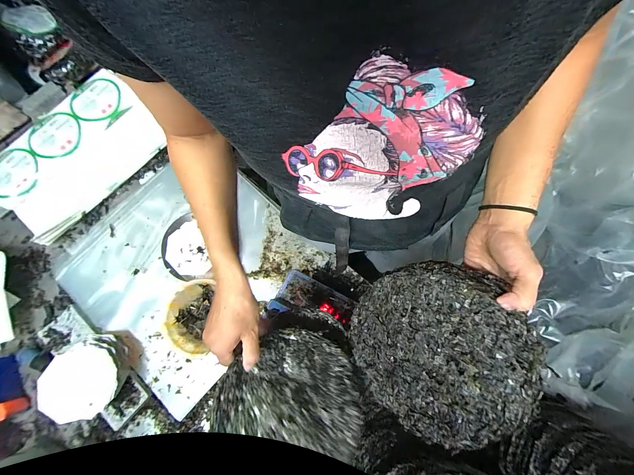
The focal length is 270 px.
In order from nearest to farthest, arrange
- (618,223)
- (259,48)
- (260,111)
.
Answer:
(259,48) < (260,111) < (618,223)

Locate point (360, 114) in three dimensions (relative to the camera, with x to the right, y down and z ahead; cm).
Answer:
(3.1, -8.7, 19.2)

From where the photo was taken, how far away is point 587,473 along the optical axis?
1.442 ft

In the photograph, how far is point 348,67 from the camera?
170mm

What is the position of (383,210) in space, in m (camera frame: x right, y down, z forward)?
(0.075, -0.031, 0.304)

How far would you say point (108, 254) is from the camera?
0.764 meters

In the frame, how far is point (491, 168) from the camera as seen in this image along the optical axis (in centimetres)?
34.0

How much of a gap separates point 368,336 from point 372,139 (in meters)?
0.278

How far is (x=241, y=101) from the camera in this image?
0.195 meters

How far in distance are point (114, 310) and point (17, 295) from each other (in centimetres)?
27.2

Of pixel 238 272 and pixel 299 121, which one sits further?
pixel 238 272

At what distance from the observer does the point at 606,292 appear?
29.03 inches

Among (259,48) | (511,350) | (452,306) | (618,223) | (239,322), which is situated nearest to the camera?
(259,48)

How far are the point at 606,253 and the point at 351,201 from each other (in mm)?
889

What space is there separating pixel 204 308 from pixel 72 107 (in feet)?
2.598

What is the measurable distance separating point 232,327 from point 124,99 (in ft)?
3.037

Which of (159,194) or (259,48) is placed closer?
(259,48)

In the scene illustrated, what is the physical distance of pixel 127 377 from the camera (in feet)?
2.189

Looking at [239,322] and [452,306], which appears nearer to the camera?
[452,306]

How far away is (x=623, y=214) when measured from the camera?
76.6 centimetres

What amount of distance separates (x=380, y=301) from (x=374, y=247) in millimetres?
99

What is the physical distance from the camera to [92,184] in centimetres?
94.9

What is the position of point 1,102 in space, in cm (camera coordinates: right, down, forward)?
(-100.8, -43.1, 86.2)
